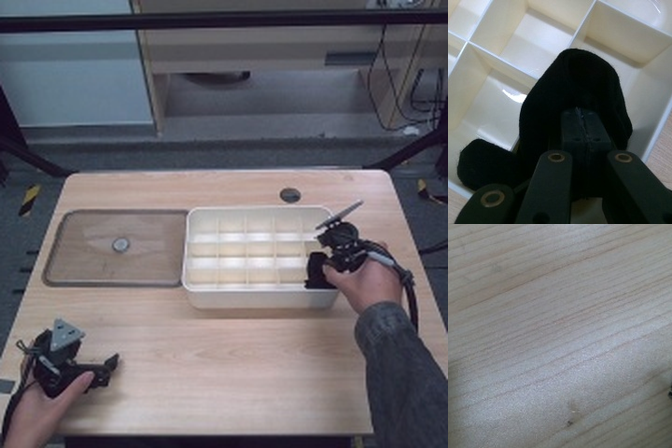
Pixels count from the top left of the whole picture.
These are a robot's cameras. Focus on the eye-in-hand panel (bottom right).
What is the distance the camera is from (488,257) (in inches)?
4.91

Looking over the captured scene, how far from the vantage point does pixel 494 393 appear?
0.10 meters

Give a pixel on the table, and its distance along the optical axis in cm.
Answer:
(544, 283), 12.1 cm

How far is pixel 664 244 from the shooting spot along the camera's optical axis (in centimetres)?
13.9

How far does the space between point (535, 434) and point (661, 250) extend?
0.375ft

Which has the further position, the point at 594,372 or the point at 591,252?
the point at 591,252

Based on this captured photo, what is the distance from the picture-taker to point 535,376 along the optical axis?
100 mm

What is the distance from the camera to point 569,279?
0.12 m

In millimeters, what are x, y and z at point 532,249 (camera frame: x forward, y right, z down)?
(130, -15, -47)

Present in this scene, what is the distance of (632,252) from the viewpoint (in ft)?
0.44

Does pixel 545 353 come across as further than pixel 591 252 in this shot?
No

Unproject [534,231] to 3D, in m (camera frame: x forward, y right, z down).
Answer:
(0.136, -0.015, -0.059)

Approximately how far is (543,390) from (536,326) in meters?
0.03

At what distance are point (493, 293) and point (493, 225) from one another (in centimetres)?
4.8

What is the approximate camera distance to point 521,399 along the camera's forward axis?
0.10 meters

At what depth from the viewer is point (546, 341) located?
0.11m

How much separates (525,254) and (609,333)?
2.38 inches
